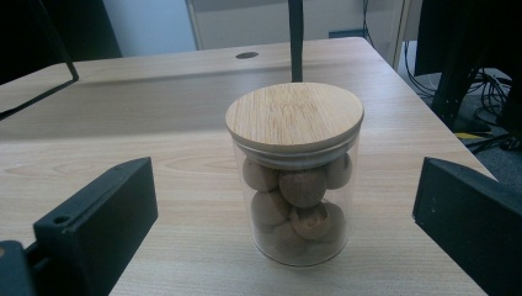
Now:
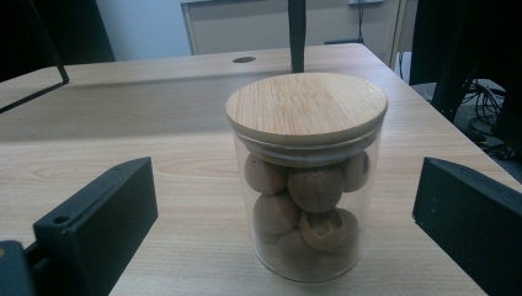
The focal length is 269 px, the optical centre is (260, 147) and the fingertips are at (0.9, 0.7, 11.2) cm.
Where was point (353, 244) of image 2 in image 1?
[339, 234]
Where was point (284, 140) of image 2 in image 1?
[273, 149]
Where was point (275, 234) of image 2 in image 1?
[270, 225]
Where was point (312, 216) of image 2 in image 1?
[300, 210]
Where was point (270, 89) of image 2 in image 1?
[264, 99]
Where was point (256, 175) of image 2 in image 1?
[252, 175]
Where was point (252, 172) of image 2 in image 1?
[249, 172]
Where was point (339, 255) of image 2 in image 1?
[325, 243]
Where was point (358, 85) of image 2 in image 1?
[341, 96]
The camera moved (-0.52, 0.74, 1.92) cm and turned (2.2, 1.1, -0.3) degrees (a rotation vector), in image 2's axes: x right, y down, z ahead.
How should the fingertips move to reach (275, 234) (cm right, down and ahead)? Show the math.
In image 1: (270, 225)
Lens distortion: small
Corrected for the turn = (270, 225) rotated by (-2.2, -1.1, 0.3) degrees = (264, 236)
Shift in x = 264 − 275 = -11 px
Pixels from centre = 264 − 260 = 4 px
Depth = (focal length × move right − pixels from centre × move ahead) ÷ shift = (269 × (-0.52) − 4 × 1.92) ÷ (-11) = (-139.88 − 7.68) ÷ (-11) = -147.56 ÷ (-11) = 13.4 cm
Right of the camera = (x − centre x) × depth ÷ focal length = (275 − 260) × 13.4 ÷ 269 = 0.7 cm
Down from the camera = (y − centre y) × depth ÷ focal length = (234 − 147) × 13.4 ÷ 269 = 4.3 cm
Offset = (right, down, depth) − fingertips = (0.7, 4.3, 13.4) − (0.9, 0.7, 11.2) = (-0.2, 3.6, 2.2) cm
Would the fingertips close on that exact spot? no
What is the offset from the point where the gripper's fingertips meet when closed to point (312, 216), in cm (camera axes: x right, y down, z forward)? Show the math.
In image 1: (300, 210)
Lens distortion: small
Corrected for the turn = (300, 210) rotated by (-2.2, -1.1, 0.3) degrees = (295, 221)
Shift in x = 295 − 312 = -17 px
Pixels from centre = 295 − 260 = 35 px
Depth = (focal length × move right − pixels from centre × move ahead) ÷ shift = (269 × (-0.52) − 35 × 1.92) ÷ (-17) = (-139.88 − 67.2) ÷ (-17) = -207.08 ÷ (-17) = 12.2 cm
Right of the camera = (x − centre x) × depth ÷ focal length = (312 − 260) × 12.2 ÷ 269 = 2.4 cm
Down from the camera = (y − centre y) × depth ÷ focal length = (216 − 147) × 12.2 ÷ 269 = 3.1 cm
Offset = (right, down, depth) − fingertips = (2.4, 3.1, 12.2) − (0.9, 0.7, 11.2) = (1.5, 2.4, 1.0) cm
Would the fingertips close on that exact spot? no
